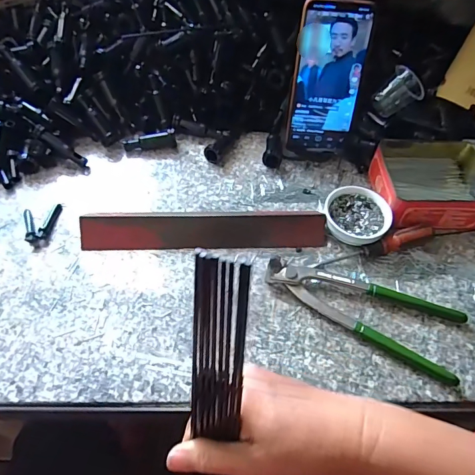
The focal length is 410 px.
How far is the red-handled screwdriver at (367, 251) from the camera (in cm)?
43.4
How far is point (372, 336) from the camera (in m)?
0.395
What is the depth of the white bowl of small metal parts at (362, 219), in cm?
45.9
